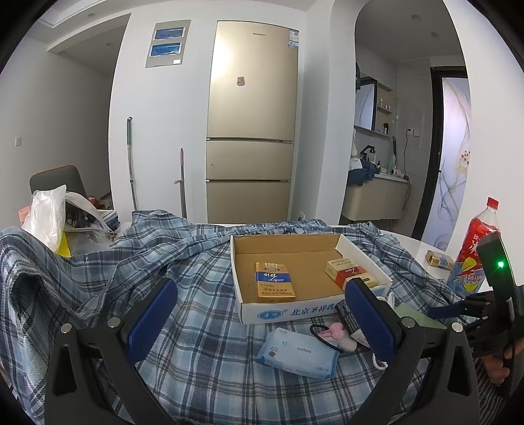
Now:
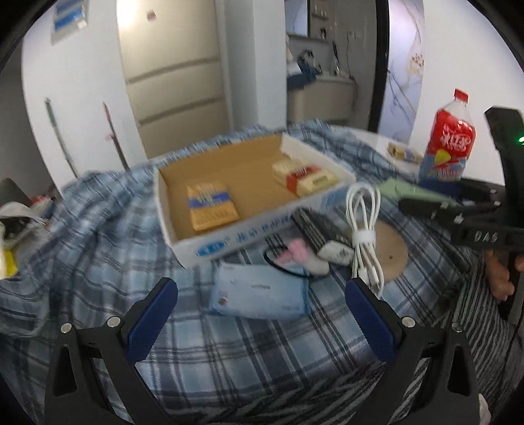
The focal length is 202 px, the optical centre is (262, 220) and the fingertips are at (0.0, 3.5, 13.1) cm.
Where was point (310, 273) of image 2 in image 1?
[342, 348]
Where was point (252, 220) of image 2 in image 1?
[306, 301]
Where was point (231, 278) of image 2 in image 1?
[283, 339]
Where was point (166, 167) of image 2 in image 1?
[239, 237]
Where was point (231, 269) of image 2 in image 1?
[284, 333]
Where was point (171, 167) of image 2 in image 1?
[243, 239]
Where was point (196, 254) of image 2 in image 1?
[257, 316]
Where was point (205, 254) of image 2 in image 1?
[264, 318]
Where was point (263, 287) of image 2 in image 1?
[306, 350]
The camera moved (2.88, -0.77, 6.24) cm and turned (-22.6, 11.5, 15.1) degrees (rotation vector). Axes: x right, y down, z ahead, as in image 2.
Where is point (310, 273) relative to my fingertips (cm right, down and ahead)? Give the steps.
In image 1: (342, 348)
Lens distortion: too large to triangulate
Depth by eye ≈ 17.2 cm
Right of the camera ≈ 4.4 cm
Down from the camera ≈ 4.7 cm
From the fingertips = (right, down, depth) − fingertips = (4.4, 4.7, 17.2) − (0.0, 3.5, 13.1) = (4.4, 1.2, 4.1) cm
If I closed now, would that point be between the fingertips? no
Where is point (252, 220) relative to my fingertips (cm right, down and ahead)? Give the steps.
In image 1: (306, 301)
Lens distortion: too large to triangulate
Depth by eye ≈ 19.5 cm
Right of the camera = (x − centre x) × depth / focal length = (252 − 262) × 19.5 / 202 = -1.0 cm
Down from the camera = (y − centre y) × depth / focal length = (220 − 220) × 19.5 / 202 = 0.0 cm
From the fingertips = (right, down, depth) − fingertips = (-1.0, 0.0, 19.5) − (0.0, 3.5, 13.1) = (-1.0, -3.5, 6.4) cm
If I closed now, would that point be between the fingertips? no
